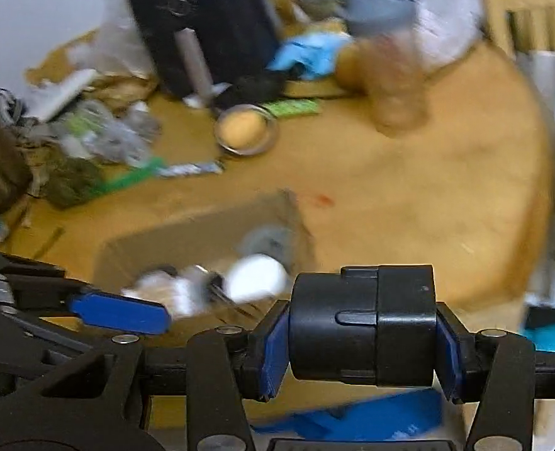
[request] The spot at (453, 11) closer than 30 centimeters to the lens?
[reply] No
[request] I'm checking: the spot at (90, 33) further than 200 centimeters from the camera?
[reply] No
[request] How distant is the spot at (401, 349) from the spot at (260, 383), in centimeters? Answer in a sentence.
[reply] The vector from the spot at (260, 383) to the spot at (401, 349) has a length of 4.0 centimeters.
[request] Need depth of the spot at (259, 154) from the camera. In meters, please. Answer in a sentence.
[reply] Along the camera's viewing axis, the spot at (259, 154) is 0.690 meters out.
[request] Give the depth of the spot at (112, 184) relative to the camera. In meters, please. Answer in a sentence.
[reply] The spot at (112, 184) sits 0.790 meters from the camera.
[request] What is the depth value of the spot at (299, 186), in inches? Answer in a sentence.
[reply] In this image, the depth of the spot at (299, 186) is roughly 23.6 inches.
